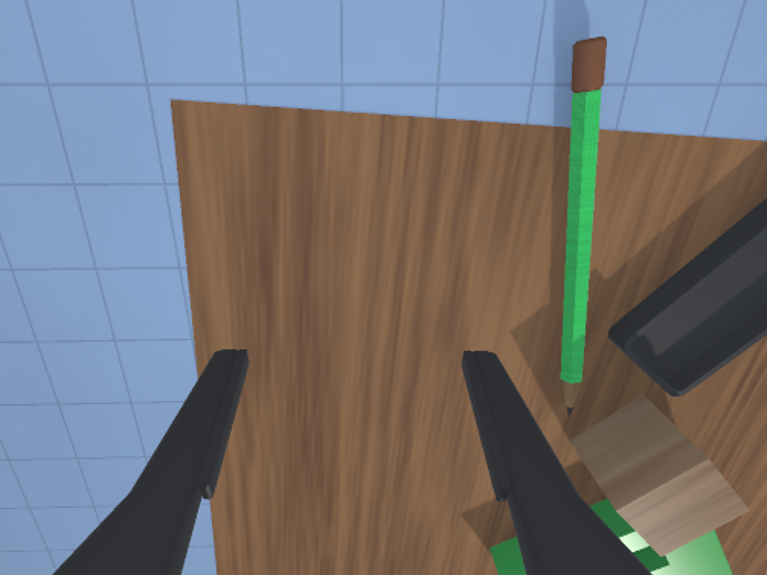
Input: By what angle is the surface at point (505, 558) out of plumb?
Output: 0 deg
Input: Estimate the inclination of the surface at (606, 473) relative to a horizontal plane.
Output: 90 deg
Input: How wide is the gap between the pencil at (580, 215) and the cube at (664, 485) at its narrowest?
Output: 0.017 metres
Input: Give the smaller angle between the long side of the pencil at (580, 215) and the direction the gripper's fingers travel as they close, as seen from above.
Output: 81 deg
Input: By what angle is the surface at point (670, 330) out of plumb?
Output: 90 deg
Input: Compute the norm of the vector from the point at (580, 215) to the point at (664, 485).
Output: 0.103 metres
